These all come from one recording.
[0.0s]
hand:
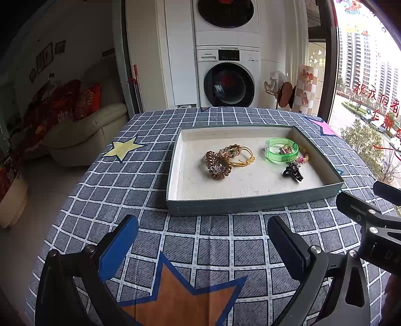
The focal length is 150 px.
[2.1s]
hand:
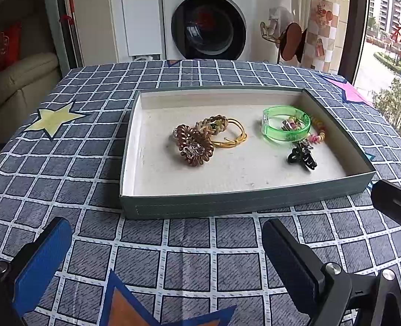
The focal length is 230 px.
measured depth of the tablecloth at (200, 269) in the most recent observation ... 17 centimeters
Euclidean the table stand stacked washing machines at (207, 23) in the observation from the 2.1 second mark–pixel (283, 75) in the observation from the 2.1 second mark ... 94 centimeters
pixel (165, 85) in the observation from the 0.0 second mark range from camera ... 109 centimeters
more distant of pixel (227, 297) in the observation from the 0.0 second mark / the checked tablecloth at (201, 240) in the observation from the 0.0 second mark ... the checked tablecloth at (201, 240) in the observation from the 0.0 second mark
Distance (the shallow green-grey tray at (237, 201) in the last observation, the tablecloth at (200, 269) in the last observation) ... 7 centimeters
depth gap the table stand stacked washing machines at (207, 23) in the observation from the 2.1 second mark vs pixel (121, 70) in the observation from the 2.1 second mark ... 69 centimeters
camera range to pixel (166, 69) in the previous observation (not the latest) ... 116 centimeters
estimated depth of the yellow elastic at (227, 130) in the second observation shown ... 31 centimeters
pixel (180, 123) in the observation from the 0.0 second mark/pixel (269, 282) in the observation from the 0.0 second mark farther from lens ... pixel (180, 123) in the observation from the 0.0 second mark
